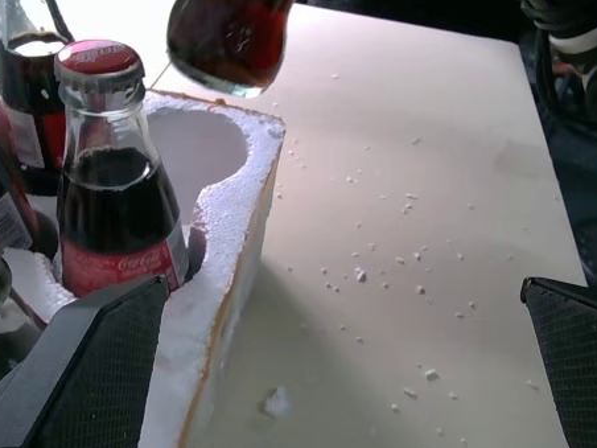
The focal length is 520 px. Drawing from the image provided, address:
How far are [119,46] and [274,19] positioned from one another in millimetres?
57

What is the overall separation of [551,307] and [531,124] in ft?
1.647

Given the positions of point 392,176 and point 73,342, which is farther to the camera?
point 392,176

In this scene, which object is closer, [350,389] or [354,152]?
[350,389]

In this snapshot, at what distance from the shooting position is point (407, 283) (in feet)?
1.176

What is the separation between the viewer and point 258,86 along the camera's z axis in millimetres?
206

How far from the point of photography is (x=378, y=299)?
1.131 feet

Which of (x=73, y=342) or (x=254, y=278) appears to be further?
(x=254, y=278)

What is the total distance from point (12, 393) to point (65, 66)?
0.431 ft

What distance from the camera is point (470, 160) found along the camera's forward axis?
18.77 inches

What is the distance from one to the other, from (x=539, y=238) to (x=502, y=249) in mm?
38

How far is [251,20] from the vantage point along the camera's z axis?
19.4 centimetres

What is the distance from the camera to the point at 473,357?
1.047 ft

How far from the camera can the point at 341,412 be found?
283 mm

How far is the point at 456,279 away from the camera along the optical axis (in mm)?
366

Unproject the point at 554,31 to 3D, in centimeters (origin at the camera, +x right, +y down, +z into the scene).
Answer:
(14.5, -11.0, 30.1)

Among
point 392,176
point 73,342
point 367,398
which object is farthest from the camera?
point 392,176

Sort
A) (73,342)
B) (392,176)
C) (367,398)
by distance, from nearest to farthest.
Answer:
(73,342) → (367,398) → (392,176)

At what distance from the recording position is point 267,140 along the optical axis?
0.925ft

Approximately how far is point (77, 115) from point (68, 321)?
0.119 m

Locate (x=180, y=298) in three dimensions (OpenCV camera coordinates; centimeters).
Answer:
(-4.9, 3.1, 21.5)

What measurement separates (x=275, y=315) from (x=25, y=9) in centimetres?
20.7

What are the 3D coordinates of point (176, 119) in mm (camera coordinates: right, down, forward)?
(-67, -58, 293)
